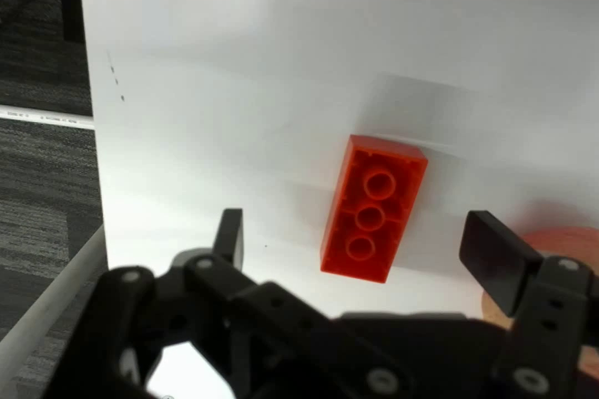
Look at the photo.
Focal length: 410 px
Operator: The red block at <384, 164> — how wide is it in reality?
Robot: roughly 1.3 inches
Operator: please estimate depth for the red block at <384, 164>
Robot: roughly 6.9 inches
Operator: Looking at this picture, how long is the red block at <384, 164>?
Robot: roughly 2.6 inches
